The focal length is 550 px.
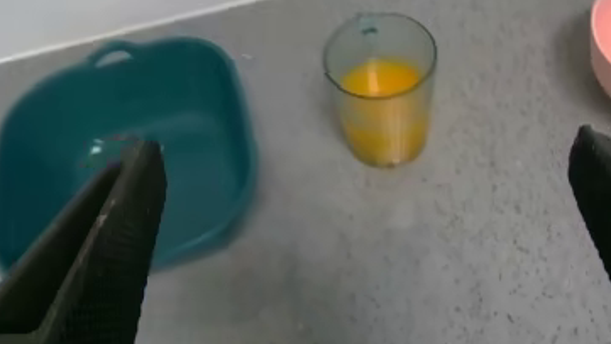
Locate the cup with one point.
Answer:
(378,85)

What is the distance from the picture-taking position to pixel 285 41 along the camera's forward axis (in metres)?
0.574

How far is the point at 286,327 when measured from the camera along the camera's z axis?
0.420 metres

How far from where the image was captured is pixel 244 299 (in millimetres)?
438

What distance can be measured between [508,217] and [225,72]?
0.864 ft

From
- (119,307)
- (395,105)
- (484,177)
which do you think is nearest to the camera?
(119,307)

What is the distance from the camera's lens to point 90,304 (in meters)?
0.084

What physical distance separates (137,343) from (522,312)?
29.5 cm

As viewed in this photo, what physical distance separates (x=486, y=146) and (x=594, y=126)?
9.3 cm

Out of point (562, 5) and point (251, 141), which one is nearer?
point (251, 141)

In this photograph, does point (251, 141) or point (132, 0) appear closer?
point (251, 141)

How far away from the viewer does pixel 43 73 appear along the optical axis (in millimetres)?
616

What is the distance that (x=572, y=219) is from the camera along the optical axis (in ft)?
1.381

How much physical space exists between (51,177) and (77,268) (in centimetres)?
45.8

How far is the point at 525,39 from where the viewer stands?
518 mm

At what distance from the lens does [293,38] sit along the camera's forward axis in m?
0.575

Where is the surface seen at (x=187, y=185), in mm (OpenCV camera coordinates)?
(-107, 12, 501)

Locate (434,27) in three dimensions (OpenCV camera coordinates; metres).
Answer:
(0.130, -0.145, 0.547)
